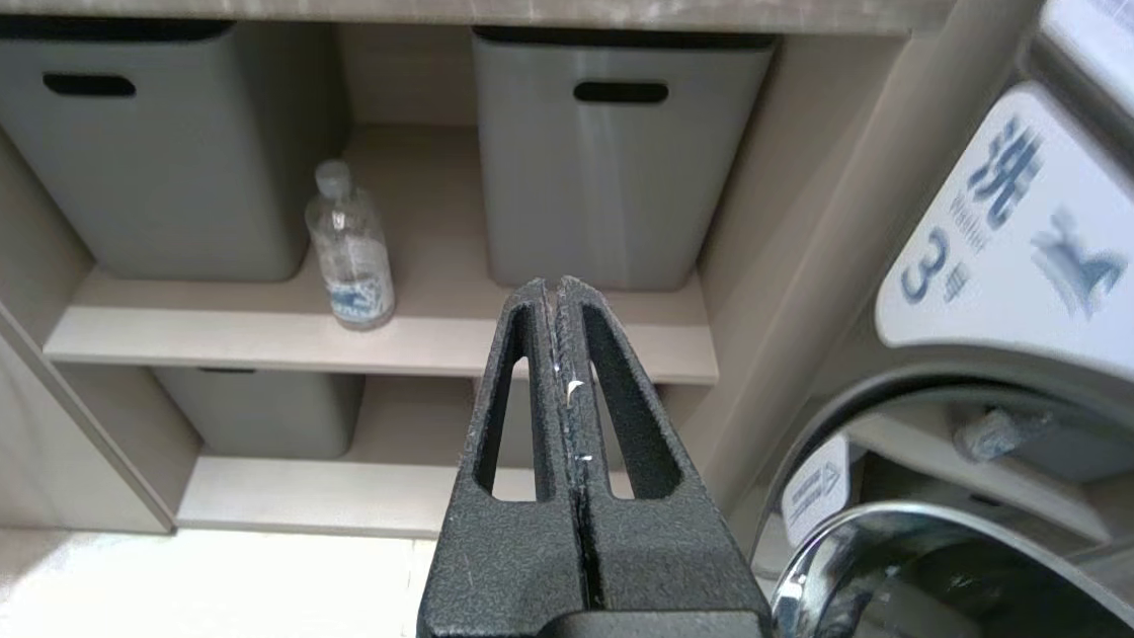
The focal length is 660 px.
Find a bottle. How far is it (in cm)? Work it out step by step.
Pixel: (345, 227)
Endpoints: (317, 254), (382, 235)
Span in pixels = sqrt((382 - 317)^2 + (254 - 235)^2) = 68 px
True span: about 6.6 cm
Depth = focal length * true span / span in pixels = 660 * 6.6 / 68 = 64.1 cm
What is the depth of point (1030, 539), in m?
0.304
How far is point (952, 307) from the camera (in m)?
0.333
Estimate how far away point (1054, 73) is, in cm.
27.4
